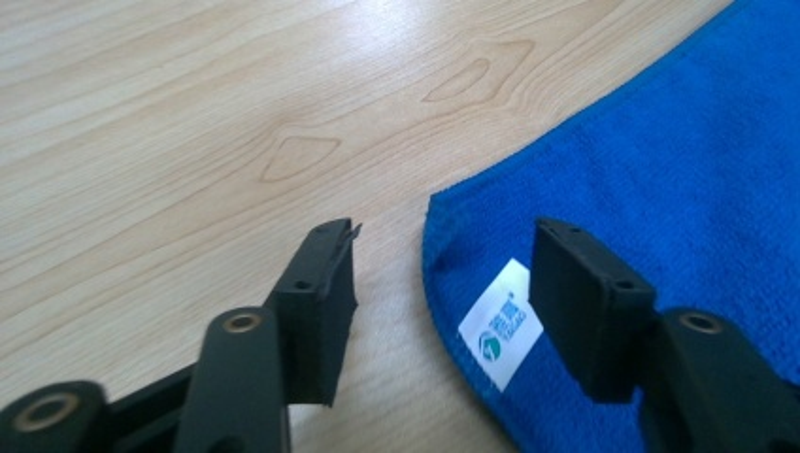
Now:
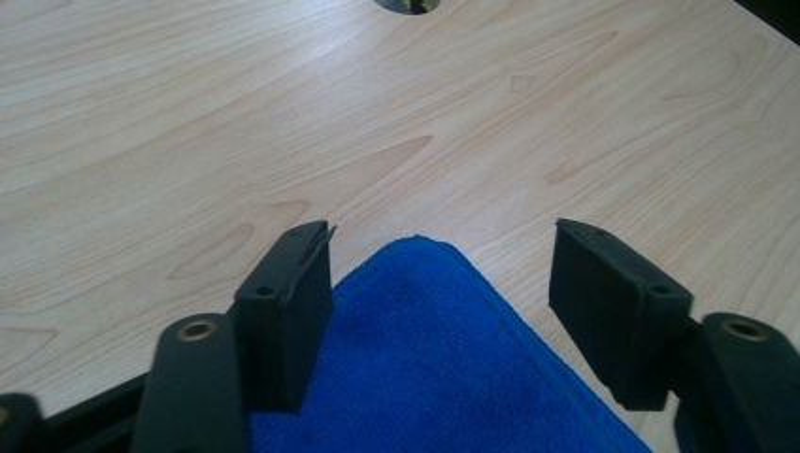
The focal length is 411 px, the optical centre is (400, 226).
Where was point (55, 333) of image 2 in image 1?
[337, 142]
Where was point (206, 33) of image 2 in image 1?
out of view
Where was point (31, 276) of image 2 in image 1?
[303, 98]
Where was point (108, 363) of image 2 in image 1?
[390, 167]
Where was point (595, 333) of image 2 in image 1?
on the gripper
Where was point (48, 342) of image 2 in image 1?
[334, 149]
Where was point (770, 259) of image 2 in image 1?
out of view
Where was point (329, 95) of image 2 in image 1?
out of view
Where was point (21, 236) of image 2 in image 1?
[286, 68]
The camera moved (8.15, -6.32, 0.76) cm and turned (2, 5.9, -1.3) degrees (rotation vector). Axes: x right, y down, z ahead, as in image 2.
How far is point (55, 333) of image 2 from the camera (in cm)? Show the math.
Match in image 1: (337, 142)
Lens distortion: small
Without the rotation = (337, 142) rotated by (-2, -5.9, 1.3) degrees = (295, 153)
Shift in x = 295 - 55 = 240 px
Pixels from centre = 295 - 400 = -105 px
Depth = (focal length * move right - pixels from centre * move ahead) / shift = (411 * 8.15 - (-105) * 0.76) / 240 = (3349.65 - (-79.8)) / 240 = 3429.45 / 240 = 14.3 cm
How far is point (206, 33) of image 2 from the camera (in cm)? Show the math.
Match in image 1: out of view, so can't triangulate
Estimated depth: about 21.7 cm
